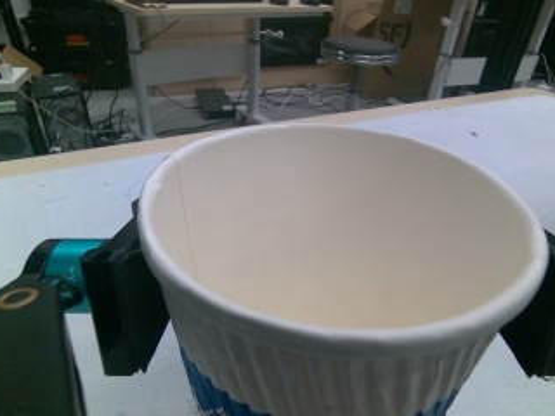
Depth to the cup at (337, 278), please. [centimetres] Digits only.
10.5
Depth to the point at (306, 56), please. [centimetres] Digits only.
273.3
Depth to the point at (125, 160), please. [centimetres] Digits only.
31.7
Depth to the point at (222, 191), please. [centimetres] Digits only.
9.6
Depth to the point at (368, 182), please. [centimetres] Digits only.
10.0
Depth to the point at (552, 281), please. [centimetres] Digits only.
6.8
